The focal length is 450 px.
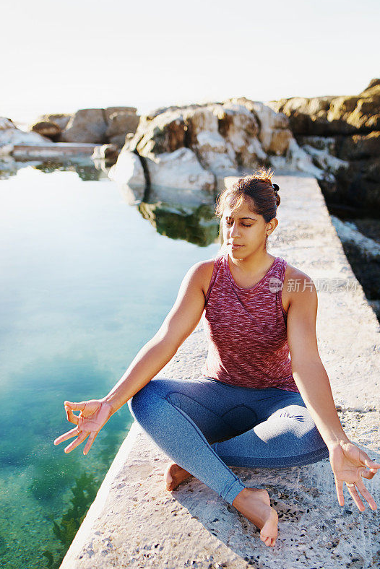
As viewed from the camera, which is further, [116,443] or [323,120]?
[323,120]

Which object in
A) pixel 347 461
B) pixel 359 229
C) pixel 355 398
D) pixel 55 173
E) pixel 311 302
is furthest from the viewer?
pixel 55 173

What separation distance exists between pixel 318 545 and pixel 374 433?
0.69m

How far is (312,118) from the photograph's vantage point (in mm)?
10072

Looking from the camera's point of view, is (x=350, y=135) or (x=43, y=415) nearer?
(x=43, y=415)

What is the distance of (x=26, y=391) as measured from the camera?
3089 mm

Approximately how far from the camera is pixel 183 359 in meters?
2.56

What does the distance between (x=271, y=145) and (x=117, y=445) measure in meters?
8.83

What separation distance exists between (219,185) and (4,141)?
11025 mm

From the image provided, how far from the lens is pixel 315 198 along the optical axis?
644cm

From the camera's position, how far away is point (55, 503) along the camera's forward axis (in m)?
2.16

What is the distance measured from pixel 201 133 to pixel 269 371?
8955 mm

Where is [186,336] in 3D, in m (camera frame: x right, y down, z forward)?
(-0.02, 0.22, 1.88)

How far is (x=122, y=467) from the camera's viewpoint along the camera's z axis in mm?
1791

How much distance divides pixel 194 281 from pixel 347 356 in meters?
1.19

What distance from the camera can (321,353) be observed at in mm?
2617

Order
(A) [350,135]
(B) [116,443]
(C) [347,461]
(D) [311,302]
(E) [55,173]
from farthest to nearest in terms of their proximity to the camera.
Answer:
(E) [55,173] → (A) [350,135] → (B) [116,443] → (D) [311,302] → (C) [347,461]

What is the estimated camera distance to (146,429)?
64.8 inches

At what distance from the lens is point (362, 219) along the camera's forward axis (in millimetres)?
8176

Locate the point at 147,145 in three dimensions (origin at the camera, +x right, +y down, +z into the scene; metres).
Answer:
(-0.98, -3.16, 10.23)

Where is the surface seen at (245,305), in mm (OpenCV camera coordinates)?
(232, 86, 1882)

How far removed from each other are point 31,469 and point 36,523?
40 centimetres

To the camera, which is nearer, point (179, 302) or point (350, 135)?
point (179, 302)
